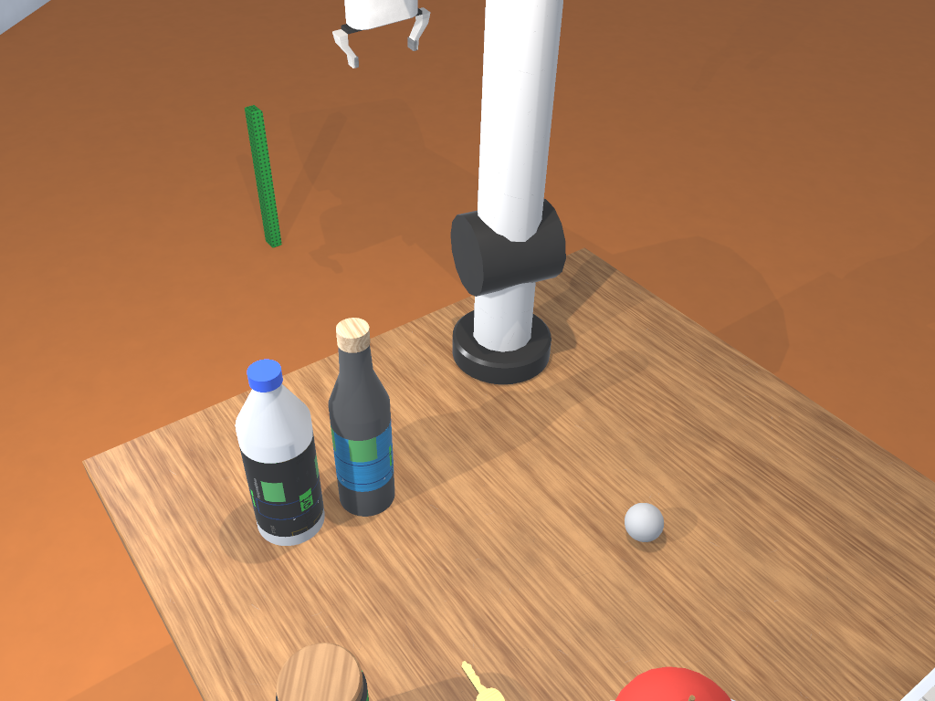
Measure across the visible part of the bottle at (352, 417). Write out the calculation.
Actual span ~ 5.7 cm
Endpoints: (330, 419), (390, 414)
Span in pixels = sqrt((390 - 330)**2 + (419 - 414)**2) = 60 px
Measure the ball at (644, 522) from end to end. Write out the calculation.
Actual span ~ 3.8 cm
Endpoints: (644, 503), (644, 541)
Span in pixels = 541 - 503 = 38 px
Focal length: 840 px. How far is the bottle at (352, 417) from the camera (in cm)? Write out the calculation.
Depth = focal length * actual span / span in pixels = 840 * 5.7 / 60 = 79.8 cm
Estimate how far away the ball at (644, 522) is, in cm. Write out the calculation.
Depth = focal length * actual span / span in pixels = 840 * 3.8 / 38 = 84.0 cm
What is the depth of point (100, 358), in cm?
204.0
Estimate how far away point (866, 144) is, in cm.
300.3
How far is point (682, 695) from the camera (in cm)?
39.0
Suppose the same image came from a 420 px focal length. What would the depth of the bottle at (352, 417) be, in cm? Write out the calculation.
Depth = focal length * actual span / span in pixels = 420 * 5.7 / 60 = 39.9 cm
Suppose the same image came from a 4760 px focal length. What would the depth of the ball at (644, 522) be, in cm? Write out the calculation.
Depth = focal length * actual span / span in pixels = 4760 * 3.8 / 38 = 476.0 cm
